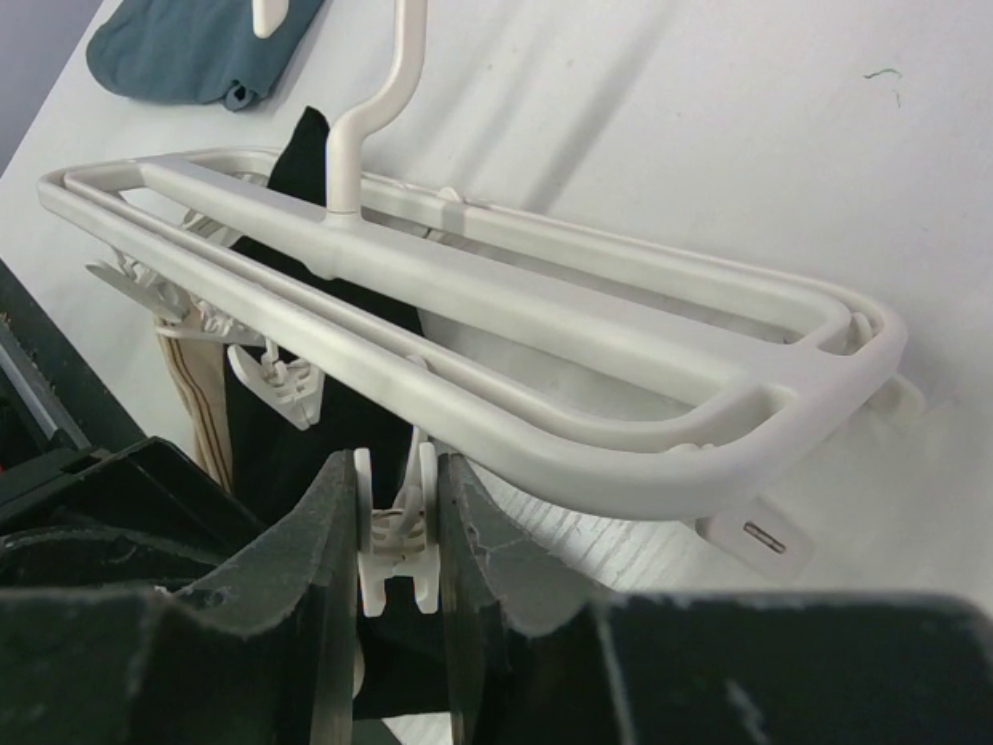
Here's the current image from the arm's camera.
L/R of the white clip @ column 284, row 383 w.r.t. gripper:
left
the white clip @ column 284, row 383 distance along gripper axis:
8.4 centimetres
